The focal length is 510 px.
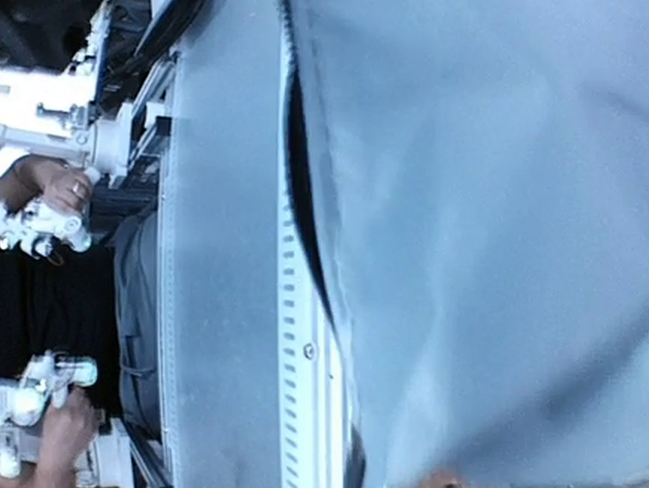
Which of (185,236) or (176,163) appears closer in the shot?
(185,236)

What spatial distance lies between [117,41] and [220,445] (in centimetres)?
338.4

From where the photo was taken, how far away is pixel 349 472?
10.97 inches

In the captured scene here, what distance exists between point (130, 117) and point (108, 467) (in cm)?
70.1

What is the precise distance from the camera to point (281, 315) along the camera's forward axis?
357mm

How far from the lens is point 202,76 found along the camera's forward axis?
579 millimetres

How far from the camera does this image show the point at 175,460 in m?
0.65

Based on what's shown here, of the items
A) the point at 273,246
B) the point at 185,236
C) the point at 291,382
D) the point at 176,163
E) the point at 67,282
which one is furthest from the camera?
the point at 67,282

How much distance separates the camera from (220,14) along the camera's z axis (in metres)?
0.54

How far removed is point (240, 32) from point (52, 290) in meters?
0.70

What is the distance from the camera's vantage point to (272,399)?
0.37m

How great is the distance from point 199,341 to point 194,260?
3.54 inches

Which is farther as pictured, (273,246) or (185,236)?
(185,236)

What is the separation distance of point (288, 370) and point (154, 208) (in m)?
0.71

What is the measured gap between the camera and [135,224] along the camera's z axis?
97.8 centimetres

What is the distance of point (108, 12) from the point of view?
9.953 ft

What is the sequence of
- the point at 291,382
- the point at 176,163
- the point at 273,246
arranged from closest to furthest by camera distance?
1. the point at 291,382
2. the point at 273,246
3. the point at 176,163

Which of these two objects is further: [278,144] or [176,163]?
[176,163]

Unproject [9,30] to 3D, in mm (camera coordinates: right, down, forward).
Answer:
(-71, -48, 92)

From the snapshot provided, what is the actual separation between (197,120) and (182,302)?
22.1 centimetres

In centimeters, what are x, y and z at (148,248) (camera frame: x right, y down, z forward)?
(-32.6, 0.8, 90.0)

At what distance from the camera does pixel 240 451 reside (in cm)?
42.3

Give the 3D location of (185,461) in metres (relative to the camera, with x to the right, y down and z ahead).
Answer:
(-0.181, 0.281, 0.598)
